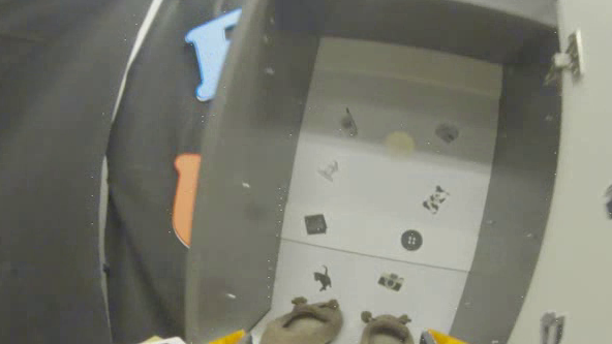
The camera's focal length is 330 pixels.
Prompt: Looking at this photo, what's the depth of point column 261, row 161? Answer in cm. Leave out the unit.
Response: 45.6

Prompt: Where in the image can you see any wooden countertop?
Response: not found

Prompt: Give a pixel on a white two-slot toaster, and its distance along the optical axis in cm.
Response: white two-slot toaster not found

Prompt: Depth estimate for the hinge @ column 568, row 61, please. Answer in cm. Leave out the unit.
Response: 24.9

